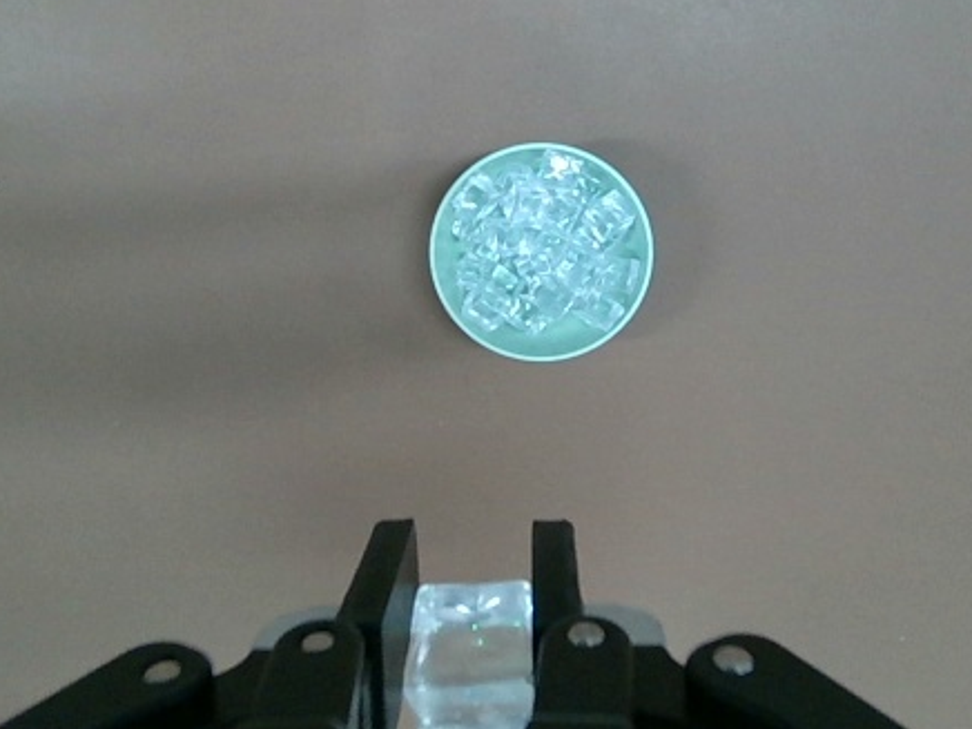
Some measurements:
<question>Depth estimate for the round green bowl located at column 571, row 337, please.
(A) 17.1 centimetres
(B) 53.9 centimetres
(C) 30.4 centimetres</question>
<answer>B</answer>
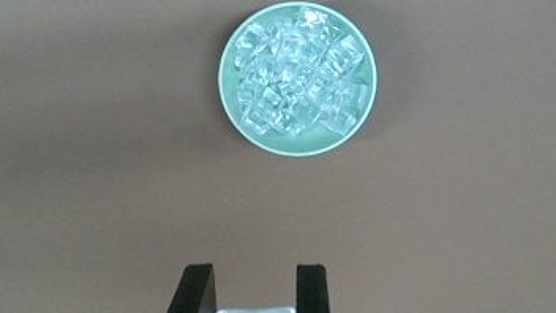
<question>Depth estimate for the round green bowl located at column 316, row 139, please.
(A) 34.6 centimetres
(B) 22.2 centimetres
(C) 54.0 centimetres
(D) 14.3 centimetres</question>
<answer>C</answer>
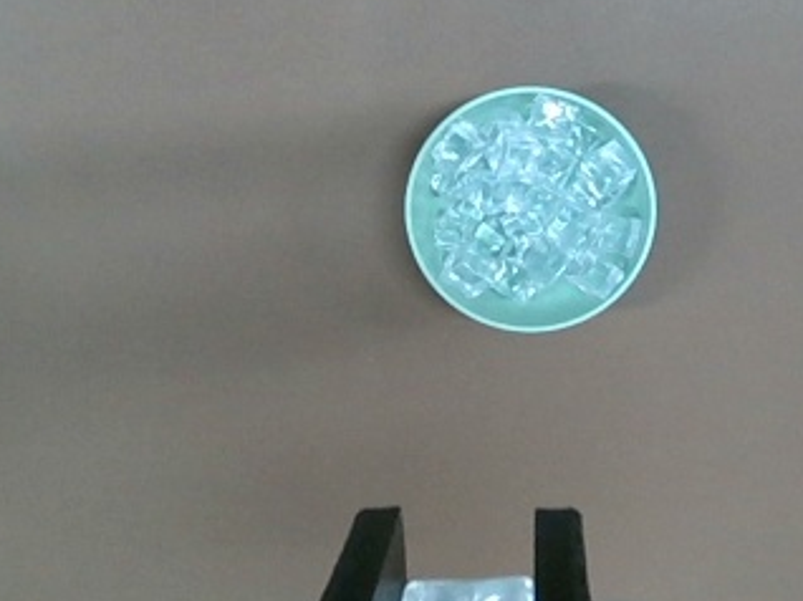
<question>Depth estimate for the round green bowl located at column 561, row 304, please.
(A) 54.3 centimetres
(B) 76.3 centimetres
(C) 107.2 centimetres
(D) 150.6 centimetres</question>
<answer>A</answer>
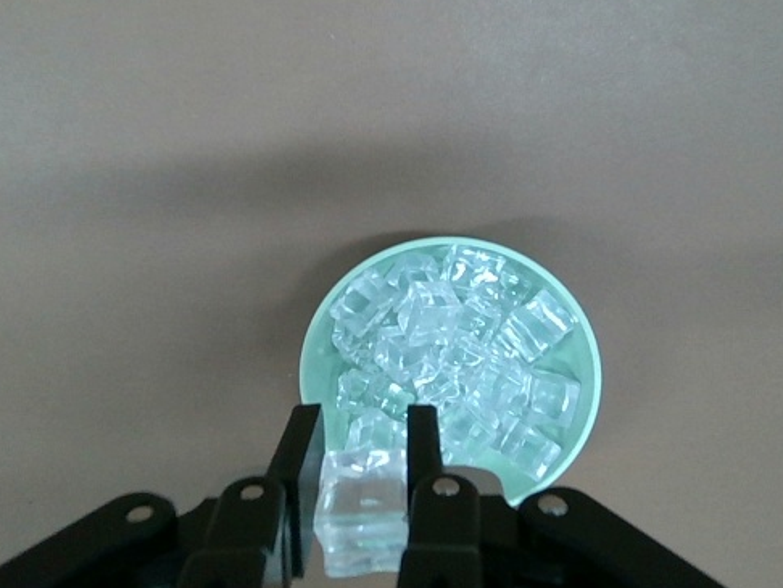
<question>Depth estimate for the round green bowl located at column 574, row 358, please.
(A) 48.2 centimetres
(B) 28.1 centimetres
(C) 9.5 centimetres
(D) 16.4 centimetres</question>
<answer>B</answer>
